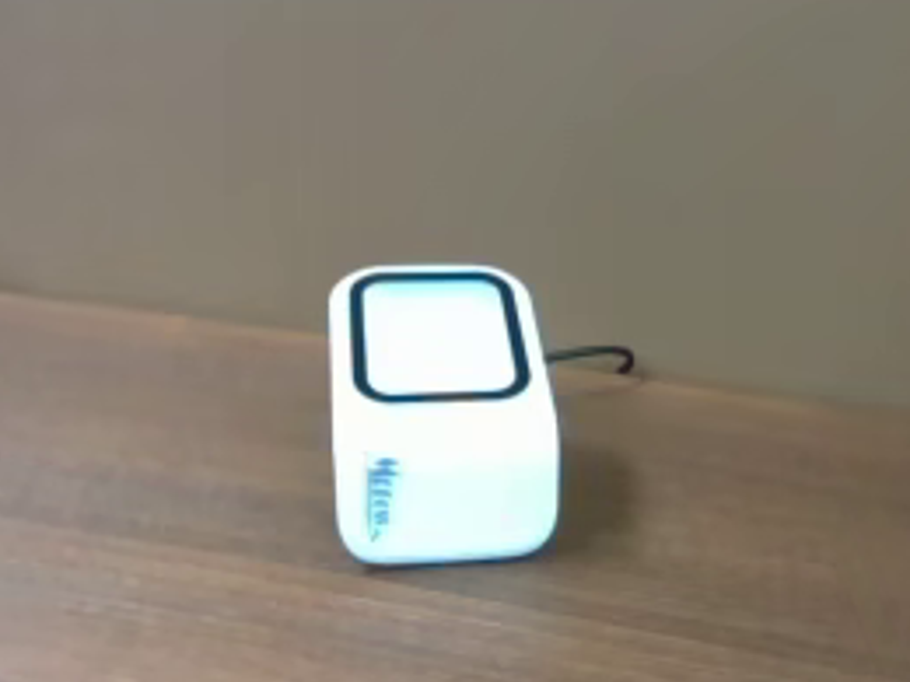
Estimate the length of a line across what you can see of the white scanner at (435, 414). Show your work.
Actual size ≈ 8.7 cm
Endpoints: (335, 418), (556, 411)
Apparent size = √((556 − 335)² + (418 − 411)²) = 221 px
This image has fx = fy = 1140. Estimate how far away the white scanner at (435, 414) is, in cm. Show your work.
Depth = focal length × actual size ÷ apparent size = 1140 × 8.7 ÷ 221 = 44.9 cm
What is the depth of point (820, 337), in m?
0.62
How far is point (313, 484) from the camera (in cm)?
51.3
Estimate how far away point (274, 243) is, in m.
0.66
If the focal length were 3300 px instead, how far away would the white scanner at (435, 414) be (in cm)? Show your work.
Depth = focal length × actual size ÷ apparent size = 3300 × 8.7 ÷ 221 = 129.9 cm
